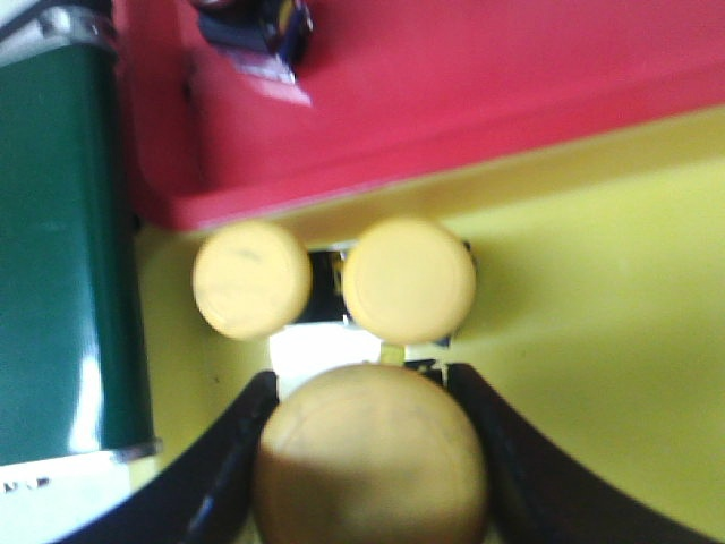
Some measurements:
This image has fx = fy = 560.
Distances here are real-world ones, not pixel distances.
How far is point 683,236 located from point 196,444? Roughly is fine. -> 20 centimetres
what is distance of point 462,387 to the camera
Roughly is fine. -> 10 centimetres
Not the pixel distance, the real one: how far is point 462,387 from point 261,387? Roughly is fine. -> 4 centimetres
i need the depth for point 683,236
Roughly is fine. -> 22 centimetres
